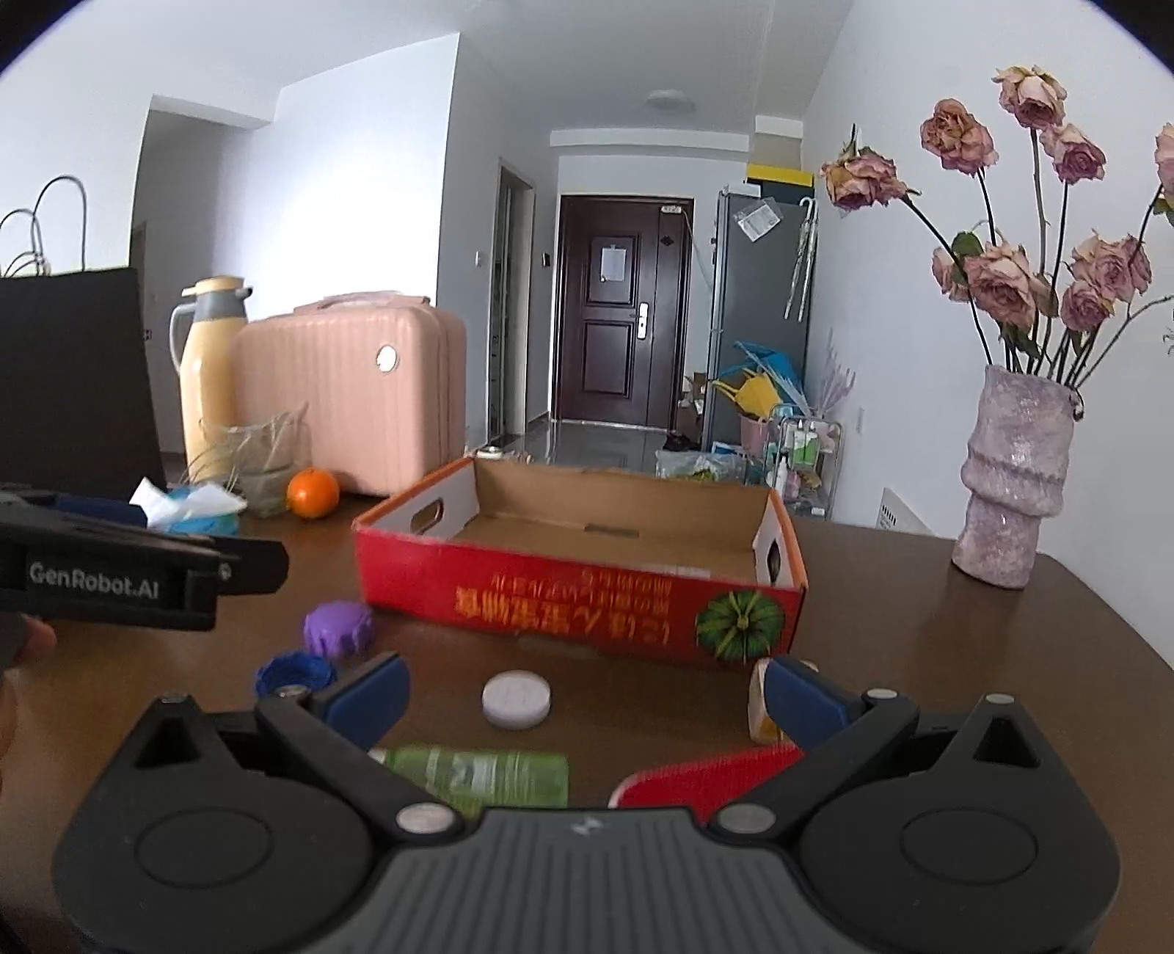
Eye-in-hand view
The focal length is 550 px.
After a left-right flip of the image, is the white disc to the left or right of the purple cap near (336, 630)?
Left.
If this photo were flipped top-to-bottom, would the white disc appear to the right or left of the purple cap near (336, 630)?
Right.
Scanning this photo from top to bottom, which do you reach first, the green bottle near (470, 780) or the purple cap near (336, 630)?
The purple cap.
